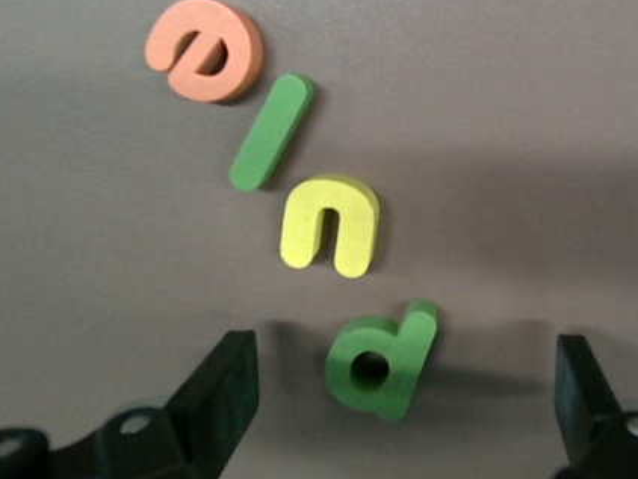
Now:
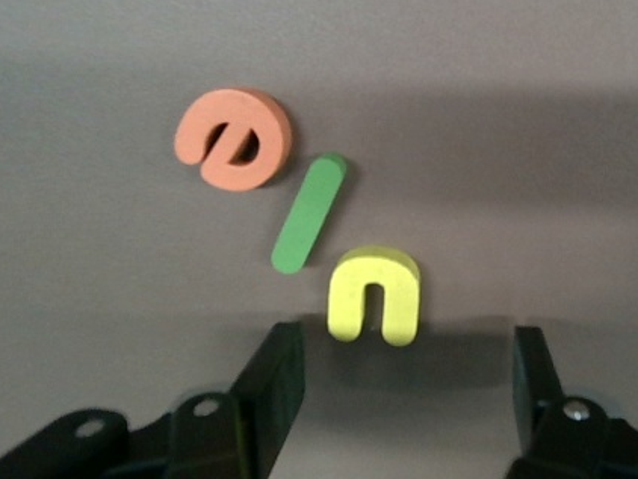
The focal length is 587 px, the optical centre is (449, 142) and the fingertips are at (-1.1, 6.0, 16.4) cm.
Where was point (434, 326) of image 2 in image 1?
[394, 267]
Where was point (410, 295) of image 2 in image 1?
[365, 223]
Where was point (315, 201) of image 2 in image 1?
[277, 118]
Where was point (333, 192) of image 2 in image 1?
[295, 111]
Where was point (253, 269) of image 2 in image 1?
[211, 192]
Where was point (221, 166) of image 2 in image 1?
[188, 75]
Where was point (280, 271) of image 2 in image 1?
[237, 189]
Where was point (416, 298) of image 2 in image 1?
[371, 227]
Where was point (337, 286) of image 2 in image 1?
[292, 209]
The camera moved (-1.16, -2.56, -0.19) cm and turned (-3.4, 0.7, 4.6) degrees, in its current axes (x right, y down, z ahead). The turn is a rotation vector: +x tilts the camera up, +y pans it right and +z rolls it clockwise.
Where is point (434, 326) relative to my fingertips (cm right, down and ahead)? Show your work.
Match in image 1: (394, 267)
Lens distortion: small
With the camera's turn undone = (394, 267) rotated by (3.4, -0.7, -4.6) degrees = (396, 235)
Shift in y = 235 − 326 = -91 px
Pixels from centre = 235 − 142 = 93 px
Depth = (focal length × move down − pixels from centre × move ahead) / shift = (587 × (-2.56) − 93 × (-0.19)) / (-91) = (-1502.72 − (-17.67)) / (-91) = -1485.05 / (-91) = 16.3 cm
Right of the camera = (x − centre x) × depth / focal length = (434 − 449) × 16.3 / 587 = -0.4 cm
Down from the camera = (y − centre y) × depth / focal length = (326 − 142) × 16.3 / 587 = 5.1 cm
Offset = (right, down, depth) − fingertips = (-0.4, 5.1, 16.3) − (-1.1, 6.0, 16.4) = (0.7, -0.9, -0.1) cm
Would the fingertips close on that exact spot? yes
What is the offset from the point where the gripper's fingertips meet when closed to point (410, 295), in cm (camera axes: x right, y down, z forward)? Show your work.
Match in image 1: (365, 223)
Lens distortion: small
With the camera's turn undone = (365, 223) rotated by (3.4, -0.7, -4.6) degrees = (364, 195)
Shift in y = 195 − 295 = -100 px
Pixels from centre = 195 − 142 = 53 px
Depth = (focal length × move down − pixels from centre × move ahead) / shift = (587 × (-2.56) − 53 × (-0.19)) / (-100) = (-1502.72 − (-10.07)) / (-100) = -1492.65 / (-100) = 14.9 cm
Right of the camera = (x − centre x) × depth / focal length = (410 − 449) × 14.9 / 587 = -1.0 cm
Down from the camera = (y − centre y) × depth / focal length = (295 − 142) × 14.9 / 587 = 3.9 cm
Offset = (right, down, depth) − fingertips = (-1.0, 3.9, 14.9) − (-1.1, 6.0, 16.4) = (0.1, -2.1, -1.5) cm
Would the fingertips close on that exact spot? no
